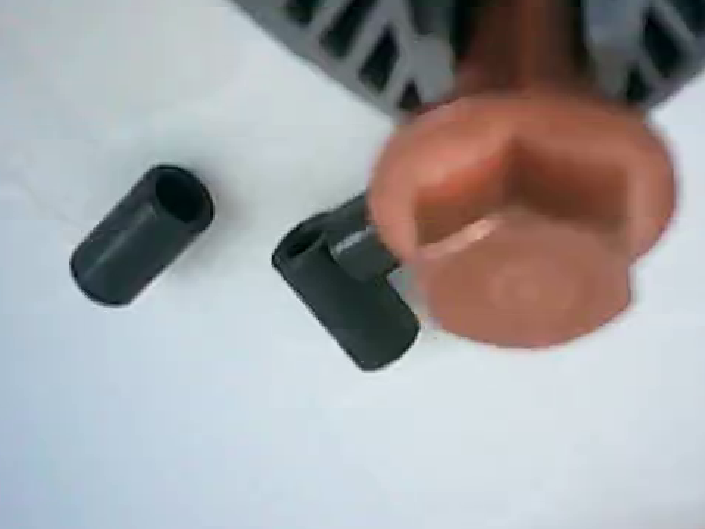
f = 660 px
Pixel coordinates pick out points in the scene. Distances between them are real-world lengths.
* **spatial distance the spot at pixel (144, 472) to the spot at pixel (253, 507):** 0.037 m
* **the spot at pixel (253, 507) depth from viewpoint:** 0.215 m
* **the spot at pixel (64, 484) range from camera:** 0.212 m
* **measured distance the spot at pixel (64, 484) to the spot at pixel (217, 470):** 0.049 m
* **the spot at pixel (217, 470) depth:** 0.213 m
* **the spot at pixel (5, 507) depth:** 0.210 m
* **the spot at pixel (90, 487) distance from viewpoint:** 0.212 m
